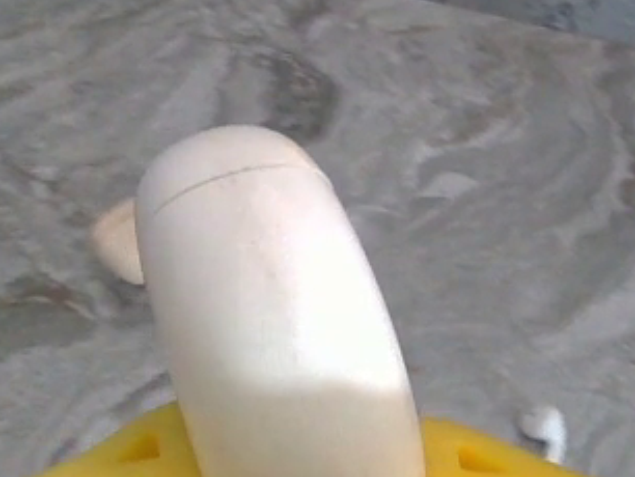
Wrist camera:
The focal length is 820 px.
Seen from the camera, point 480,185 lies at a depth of 46.1 cm.
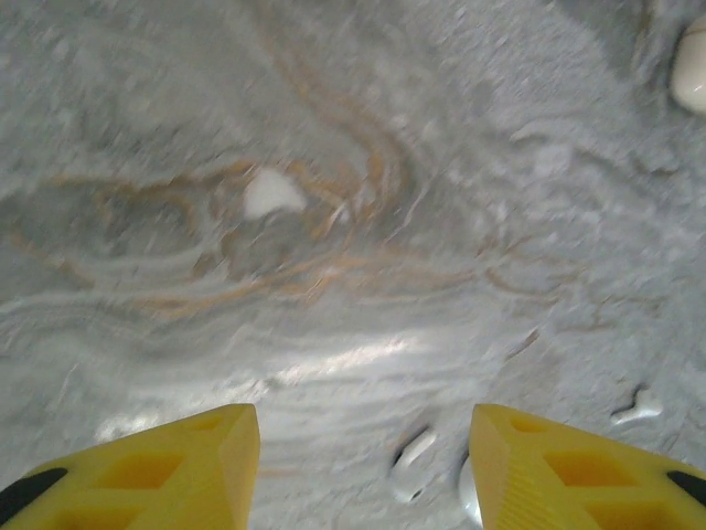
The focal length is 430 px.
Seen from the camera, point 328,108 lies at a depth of 15.6 cm.
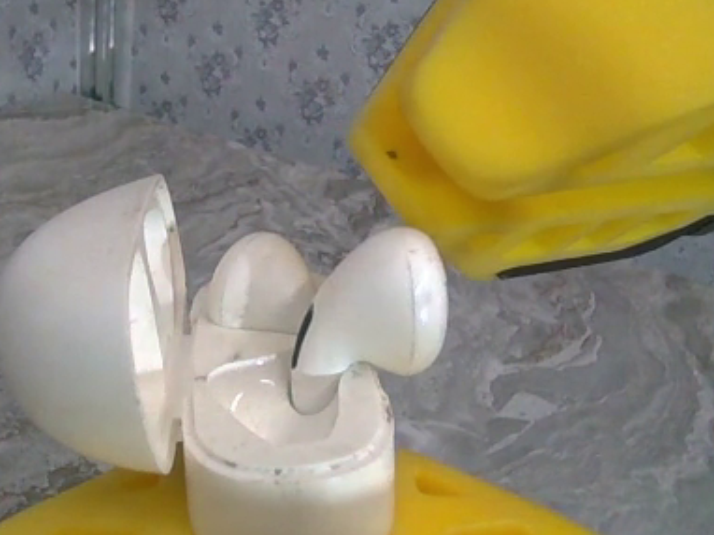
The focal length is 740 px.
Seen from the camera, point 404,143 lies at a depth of 7.5 cm.
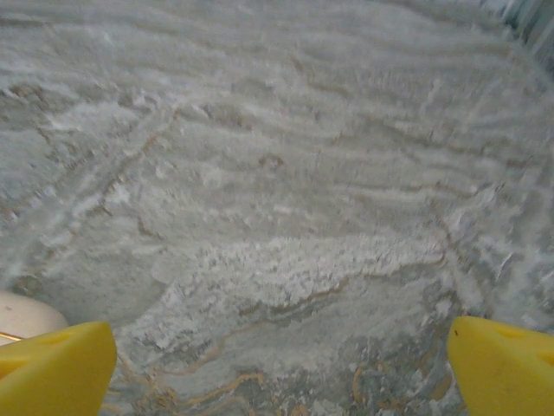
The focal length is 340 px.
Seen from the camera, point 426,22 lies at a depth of 33.5 cm.
